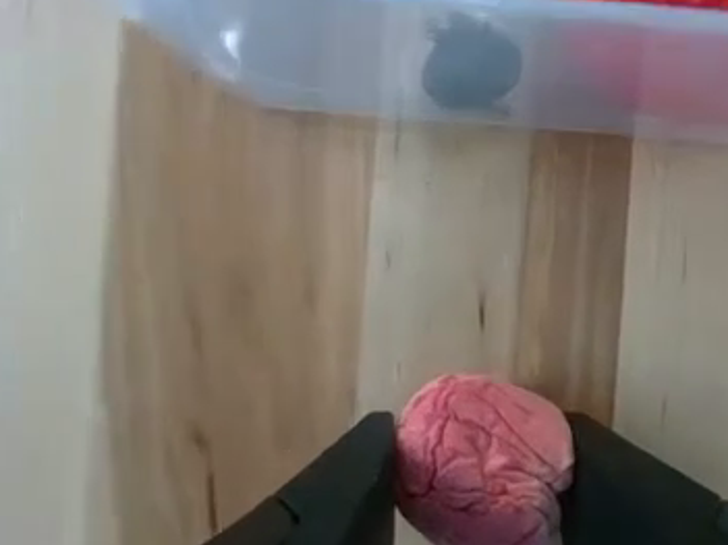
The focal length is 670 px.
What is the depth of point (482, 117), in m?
0.113
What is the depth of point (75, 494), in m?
0.111
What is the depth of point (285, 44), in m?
0.112
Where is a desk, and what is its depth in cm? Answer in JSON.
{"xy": [9, 369], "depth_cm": 11.1}
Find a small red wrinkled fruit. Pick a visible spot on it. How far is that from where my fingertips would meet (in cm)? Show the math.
Where the fingertips would meet: pixel (488, 449), depth ~ 11.0 cm
Small red wrinkled fruit: pixel (482, 467), depth ~ 9.2 cm
Ahead = object depth - fingertip depth = 9.2 - 11.0 = -1.8 cm
Right of the fingertips ~ -0.2 cm
Down from the fingertips ~ -0.1 cm
Distance = sqrt(ahead**2 + right**2 + down**2) = sqrt((-1.8)**2 + (-0.2)**2 + (-0.1)**2) = 1.8 cm
